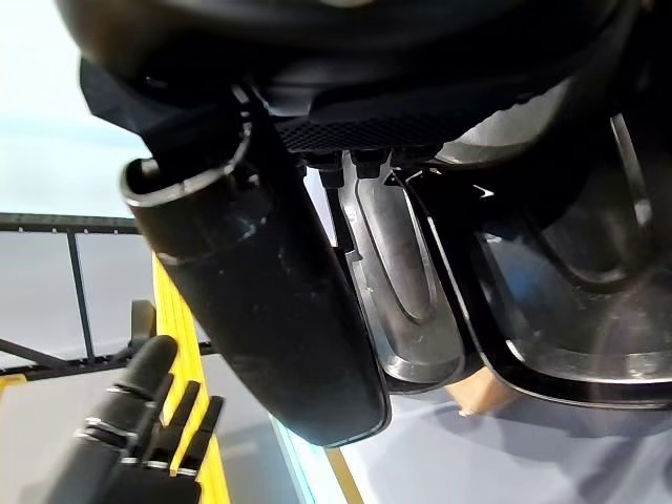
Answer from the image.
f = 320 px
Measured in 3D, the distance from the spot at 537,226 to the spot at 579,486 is 177 mm.
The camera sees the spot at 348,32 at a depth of 45 mm.
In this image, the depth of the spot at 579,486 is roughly 207 mm.
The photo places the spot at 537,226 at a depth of 185 mm.
